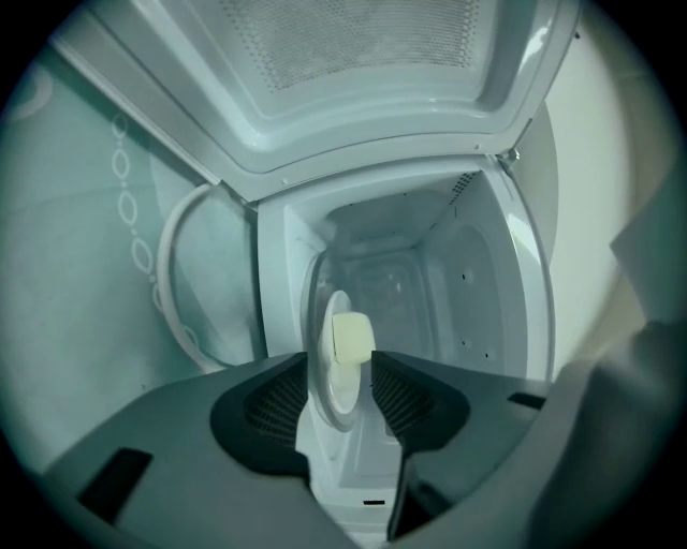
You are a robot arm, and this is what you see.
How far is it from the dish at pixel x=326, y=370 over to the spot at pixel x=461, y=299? 22.6cm.
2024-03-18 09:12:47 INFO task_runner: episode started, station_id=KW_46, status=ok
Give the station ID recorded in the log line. KW_46
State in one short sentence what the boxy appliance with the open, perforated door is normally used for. It is a microwave, normally used for heating food.
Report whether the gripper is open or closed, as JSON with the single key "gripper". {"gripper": "open"}
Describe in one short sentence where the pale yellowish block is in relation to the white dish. The pale yellowish block is on the white dish.
